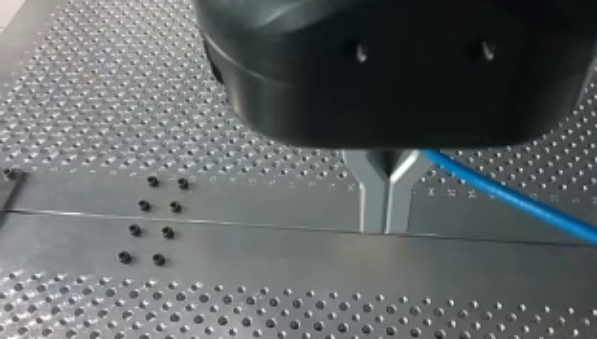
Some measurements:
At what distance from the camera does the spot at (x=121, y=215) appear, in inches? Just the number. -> 22
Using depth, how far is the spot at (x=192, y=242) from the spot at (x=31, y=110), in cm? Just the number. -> 27
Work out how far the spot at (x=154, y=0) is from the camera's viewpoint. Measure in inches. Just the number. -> 32
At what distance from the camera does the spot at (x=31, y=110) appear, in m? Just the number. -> 0.67
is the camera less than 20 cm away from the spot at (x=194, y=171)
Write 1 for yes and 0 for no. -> 0
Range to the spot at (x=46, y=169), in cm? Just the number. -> 61
